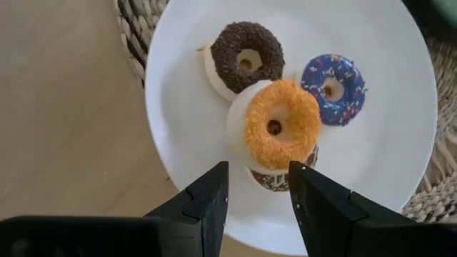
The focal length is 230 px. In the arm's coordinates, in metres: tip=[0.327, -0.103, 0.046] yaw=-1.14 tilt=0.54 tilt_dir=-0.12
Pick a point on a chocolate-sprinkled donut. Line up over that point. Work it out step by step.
Chocolate-sprinkled donut: at (243, 56)
Spot straight below the gripper: (247, 170)
Error right in the picture ≈ 0.005 m
Error up in the picture ≈ 0.065 m
Picture right, in the arm's axes = (cos(yaw), sin(yaw)) = (cos(-1.14), sin(-1.14)) = (0.418, -0.909)
Picture up, in the arm's axes = (-sin(yaw), cos(yaw)) = (0.909, 0.418)
Move = error right × picture right + error up × picture up = 0.005 × (0.418, -0.909) + 0.065 × (0.909, 0.418) = (0.061, 0.023) m
Target = tip + move = (0.327, -0.103) + (0.061, 0.023) = (0.388, -0.080) m
Distance to move = √(0.061² + 0.023²) = 0.065 m
Lined up before the move (within 0.02 m)? 0.065 ≥ 0.02, so no
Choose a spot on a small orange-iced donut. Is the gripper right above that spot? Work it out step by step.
Small orange-iced donut: at (273, 120)
Spot straight below the gripper: (247, 170)
Error right in the picture ≈ 0.014 m
Error up in the picture ≈ 0.026 m
Picture right, in the arm's axes = (cos(yaw), sin(yaw)) = (cos(-1.14), sin(-1.14)) = (0.418, -0.909)
Picture up, in the arm's axes = (-sin(yaw), cos(yaw)) = (0.909, 0.418)
Move = error right × picture right + error up × picture up = 0.014 × (0.418, -0.909) + 0.026 × (0.909, 0.418) = (0.029, -0.002) m
Target = tip + move = (0.327, -0.103) + (0.029, -0.002) = (0.356, -0.105) m
Distance to move = √(0.029² + (-0.002)²) = 0.029 m
Lined up (within 0.02 m)? 0.029 ≥ 0.02, so no
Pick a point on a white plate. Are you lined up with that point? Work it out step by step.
White plate: at (375, 152)
Spot straight below the gripper: (247, 170)
Error right in the picture ≈ 0.115 m
Error up in the picture ≈ 0.009 m
Picture right, in the arm's axes = (cos(yaw), sin(yaw)) = (cos(-1.14), sin(-1.14)) = (0.418, -0.909)
Picture up, in the arm's axes = (-sin(yaw), cos(yaw)) = (0.909, 0.418)
Move = error right × picture right + error up × picture up = 0.115 × (0.418, -0.909) + 0.009 × (0.909, 0.418) = (0.056, -0.101) m
Target = tip + move = (0.327, -0.103) + (0.056, -0.101) = (0.383, -0.204) m
Distance to move = √(0.056² + (-0.101)²) = 0.115 m
Lined up (within 0.02 m)? 0.115 ≥ 0.02, so no
